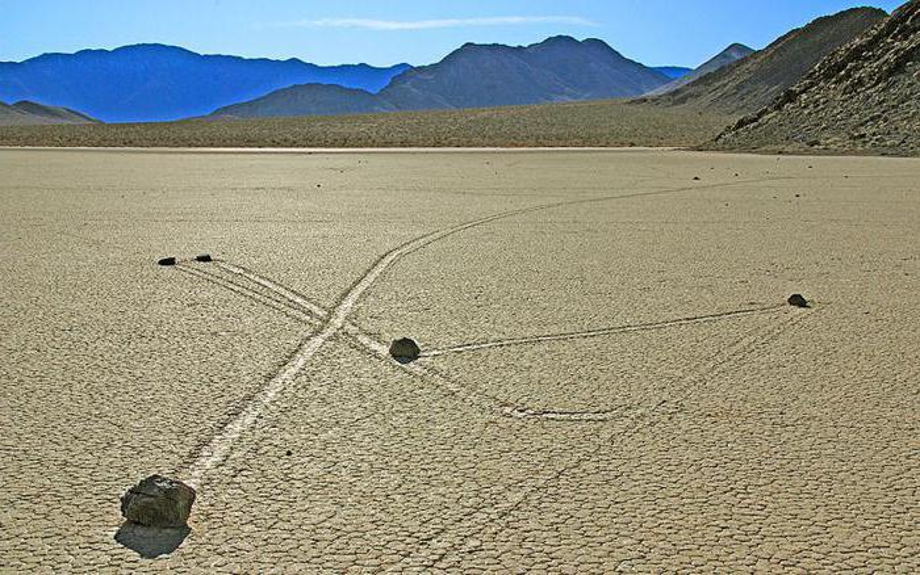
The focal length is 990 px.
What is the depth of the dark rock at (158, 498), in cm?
273.8
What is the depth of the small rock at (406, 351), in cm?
460.5
